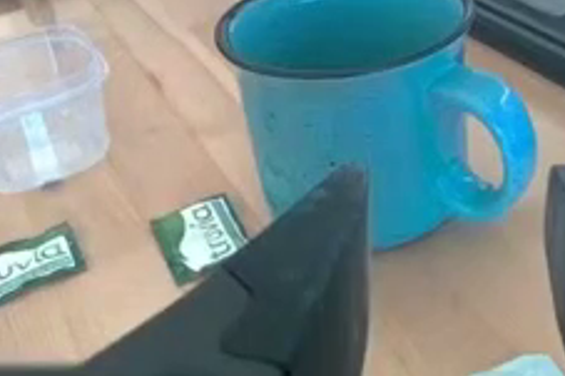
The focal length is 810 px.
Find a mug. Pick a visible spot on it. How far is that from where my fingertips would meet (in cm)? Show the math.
Where the fingertips would meet: pixel (458, 217), depth ≈ 10.9 cm
Mug: pixel (334, 133), depth ≈ 32.9 cm
Ahead = object depth - fingertip depth = 32.9 - 10.9 = 22.0 cm
Right of the fingertips ≈ -2.9 cm
Down from the fingertips ≈ 0.3 cm
Distance = √(ahead² + right² + down²) = √(22.0² + (-2.9)² + 0.3²) = 22.2 cm
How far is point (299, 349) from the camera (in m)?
0.062
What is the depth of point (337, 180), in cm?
9.9
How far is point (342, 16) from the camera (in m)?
0.402
